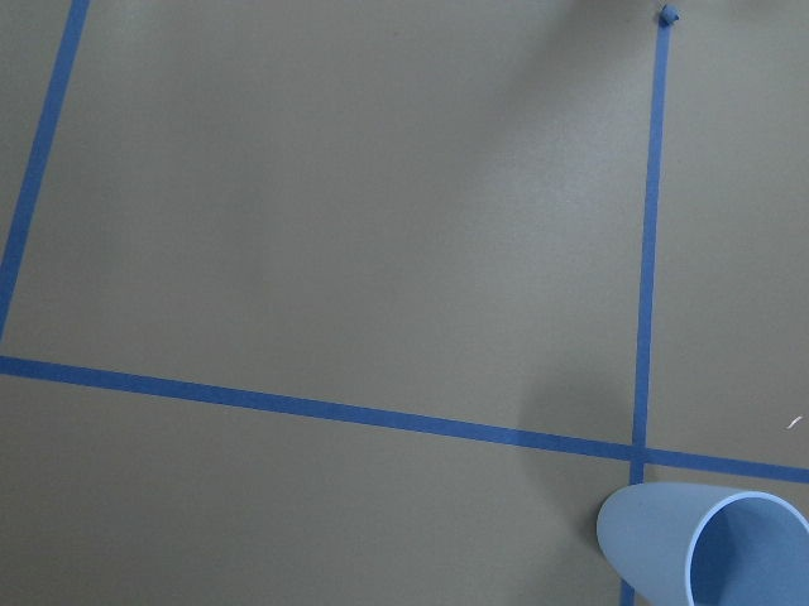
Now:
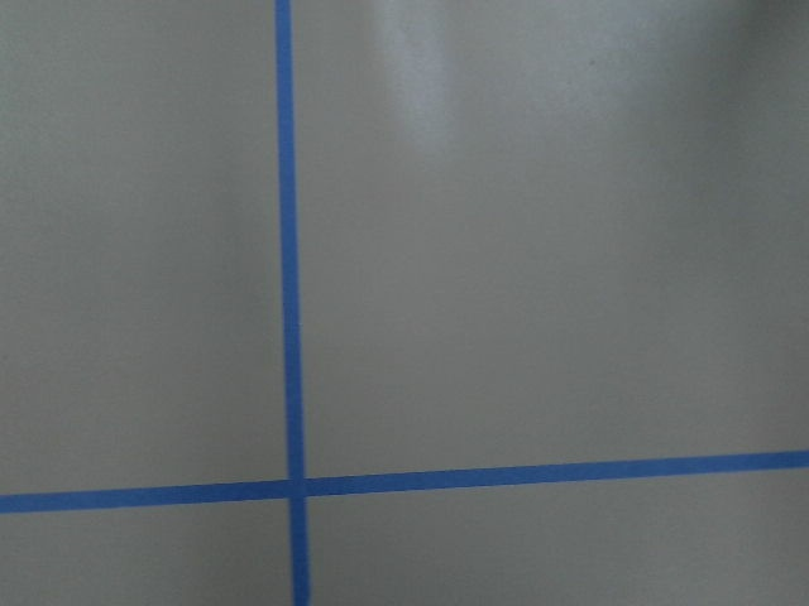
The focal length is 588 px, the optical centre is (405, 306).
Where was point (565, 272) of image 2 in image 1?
[317, 217]
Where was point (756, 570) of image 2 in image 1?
[427, 526]
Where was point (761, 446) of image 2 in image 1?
[460, 414]
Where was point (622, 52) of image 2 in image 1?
[424, 32]
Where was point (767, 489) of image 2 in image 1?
[456, 454]
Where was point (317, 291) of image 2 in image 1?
[63, 178]
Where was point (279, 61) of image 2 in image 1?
out of view
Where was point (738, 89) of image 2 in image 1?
[522, 92]
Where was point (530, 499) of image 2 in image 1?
[225, 420]
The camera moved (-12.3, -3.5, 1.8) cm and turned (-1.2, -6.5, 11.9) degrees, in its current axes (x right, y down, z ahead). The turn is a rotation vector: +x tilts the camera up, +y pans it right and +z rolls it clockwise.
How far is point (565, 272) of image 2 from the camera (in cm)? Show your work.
Match in image 1: (317, 217)
Lens distortion: small
With the camera's turn undone = (317, 217) rotated by (1.2, 6.5, -11.9) degrees = (366, 219)
Shift in x = 366 − 565 = -199 px
Pixels from centre = 366 − 405 = -39 px
Depth = (focal length × move right − pixels from centre × move ahead) / shift = (588 × (-12.3) − (-39) × 1.8) / (-199) = (-7232.4 − (-70.2)) / (-199) = -7162.2 / (-199) = 36.0 cm
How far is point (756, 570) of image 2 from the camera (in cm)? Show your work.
Match in image 1: (427, 526)
Lens distortion: small
With the camera's turn undone = (427, 526) rotated by (1.2, 6.5, -11.9) degrees = (538, 499)
Shift in x = 538 − 756 = -218 px
Pixels from centre = 538 − 405 = 133 px
Depth = (focal length × move right − pixels from centre × move ahead) / shift = (588 × (-12.3) − 133 × 1.8) / (-218) = (-7232.4 − 239.4) / (-218) = -7471.8 / (-218) = 34.3 cm
